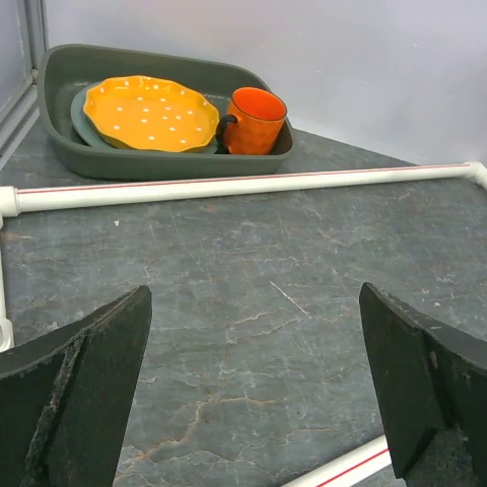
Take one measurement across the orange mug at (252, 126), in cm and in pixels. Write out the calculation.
Physical size ≈ 8.4 cm
Edge pixels: (227, 114), (276, 138)
Size in pixels = √((276 − 227)² + (138 − 114)²) = 55 px
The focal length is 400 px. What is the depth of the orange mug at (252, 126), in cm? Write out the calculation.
Depth = focal length × physical size ÷ size in pixels = 400 × 8.4 ÷ 55 = 61.1 cm
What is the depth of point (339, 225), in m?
0.611
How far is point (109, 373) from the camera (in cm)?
10.8
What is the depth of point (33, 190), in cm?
44.6
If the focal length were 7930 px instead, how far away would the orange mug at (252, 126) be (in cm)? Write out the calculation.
Depth = focal length × physical size ÷ size in pixels = 7930 × 8.4 ÷ 55 = 1211.1 cm
